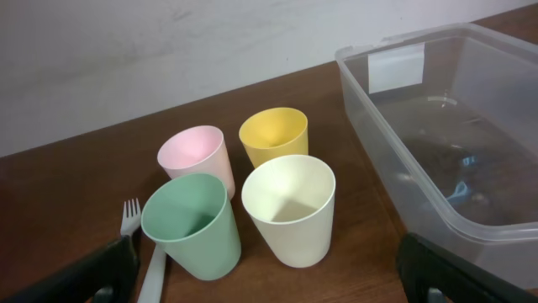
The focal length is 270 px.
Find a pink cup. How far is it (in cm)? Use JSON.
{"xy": [193, 152], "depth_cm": 34.1}
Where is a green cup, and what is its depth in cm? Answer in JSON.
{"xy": [187, 215], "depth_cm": 28.4}
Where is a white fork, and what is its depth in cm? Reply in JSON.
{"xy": [131, 207], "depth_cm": 37.6}
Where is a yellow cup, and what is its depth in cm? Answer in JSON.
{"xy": [273, 131], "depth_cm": 33.7}
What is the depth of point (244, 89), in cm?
60.4
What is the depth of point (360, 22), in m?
0.574
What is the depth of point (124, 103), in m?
0.584
